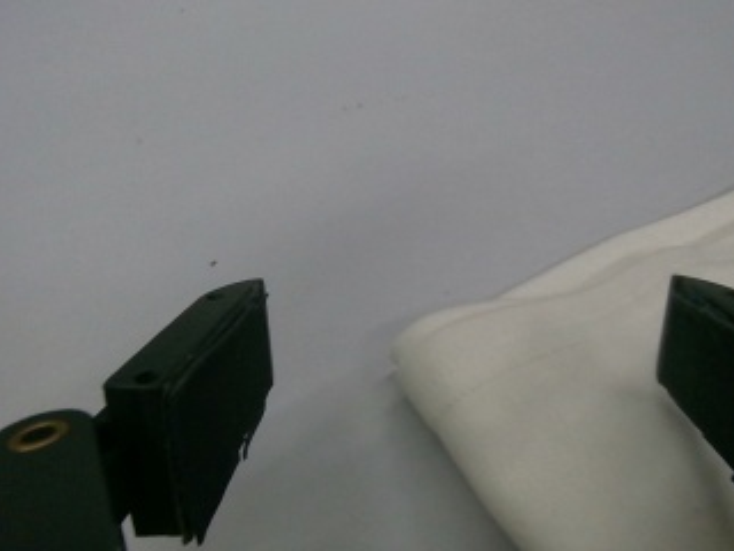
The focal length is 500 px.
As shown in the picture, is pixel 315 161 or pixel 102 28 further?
pixel 102 28

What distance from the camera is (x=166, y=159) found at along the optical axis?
180 mm

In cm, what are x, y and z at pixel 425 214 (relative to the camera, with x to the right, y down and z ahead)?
(1.9, -2.0, 16.1)

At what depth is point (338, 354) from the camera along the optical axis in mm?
133

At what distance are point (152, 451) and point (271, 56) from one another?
0.191m

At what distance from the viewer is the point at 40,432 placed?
2.62 inches

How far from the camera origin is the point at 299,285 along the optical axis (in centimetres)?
14.7

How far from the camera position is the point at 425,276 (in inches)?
5.78

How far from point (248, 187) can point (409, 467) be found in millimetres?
105

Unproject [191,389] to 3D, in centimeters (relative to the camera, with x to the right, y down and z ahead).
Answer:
(-2.4, 1.5, 7.0)

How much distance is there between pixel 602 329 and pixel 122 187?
154 mm

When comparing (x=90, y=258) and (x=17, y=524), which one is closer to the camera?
(x=17, y=524)

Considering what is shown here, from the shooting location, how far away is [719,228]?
15.4cm

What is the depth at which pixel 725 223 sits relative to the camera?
155 millimetres

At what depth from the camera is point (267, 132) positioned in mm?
188

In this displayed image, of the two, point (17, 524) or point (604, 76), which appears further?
point (604, 76)

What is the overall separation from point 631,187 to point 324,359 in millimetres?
121

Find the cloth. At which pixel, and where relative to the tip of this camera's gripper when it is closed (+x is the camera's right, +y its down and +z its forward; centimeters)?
(613, 379), offset (3.2, 1.4, -1.2)
